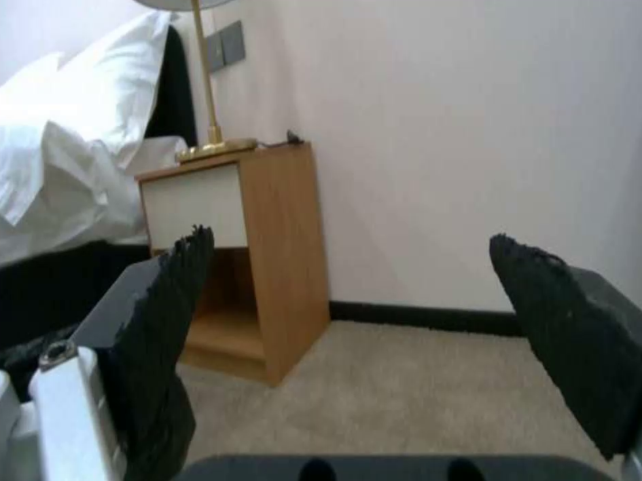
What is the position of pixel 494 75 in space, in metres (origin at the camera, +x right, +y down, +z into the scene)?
(0.399, -0.284, 0.756)

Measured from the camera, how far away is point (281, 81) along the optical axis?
1047 mm

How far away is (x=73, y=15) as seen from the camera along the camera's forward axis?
1465 millimetres

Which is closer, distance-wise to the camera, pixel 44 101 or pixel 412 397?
pixel 412 397

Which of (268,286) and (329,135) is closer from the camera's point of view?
(268,286)

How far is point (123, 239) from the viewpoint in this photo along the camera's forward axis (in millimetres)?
944

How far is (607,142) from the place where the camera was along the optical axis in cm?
67.7

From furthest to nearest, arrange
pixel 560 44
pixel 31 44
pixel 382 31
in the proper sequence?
pixel 31 44 > pixel 382 31 > pixel 560 44

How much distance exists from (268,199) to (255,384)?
35.6 cm

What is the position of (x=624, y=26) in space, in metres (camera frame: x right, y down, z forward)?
(0.585, -0.310, 0.637)

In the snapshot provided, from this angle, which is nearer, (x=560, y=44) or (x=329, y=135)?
(x=560, y=44)

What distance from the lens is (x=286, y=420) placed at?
0.714 metres

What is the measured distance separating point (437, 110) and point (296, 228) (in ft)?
1.413

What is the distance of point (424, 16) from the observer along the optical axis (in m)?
0.809

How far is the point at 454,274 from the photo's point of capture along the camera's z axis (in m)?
0.875

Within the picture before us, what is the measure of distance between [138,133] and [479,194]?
0.999 metres

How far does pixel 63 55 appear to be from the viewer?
57.87 inches

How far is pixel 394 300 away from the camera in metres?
0.970

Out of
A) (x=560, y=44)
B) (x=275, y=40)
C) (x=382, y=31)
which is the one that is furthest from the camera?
(x=275, y=40)

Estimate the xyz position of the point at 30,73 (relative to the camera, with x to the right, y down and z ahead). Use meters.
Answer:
(-1.236, -0.534, 1.411)

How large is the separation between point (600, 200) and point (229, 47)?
1089mm

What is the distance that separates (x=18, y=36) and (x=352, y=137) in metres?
1.911

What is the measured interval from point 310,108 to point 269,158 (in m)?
0.251
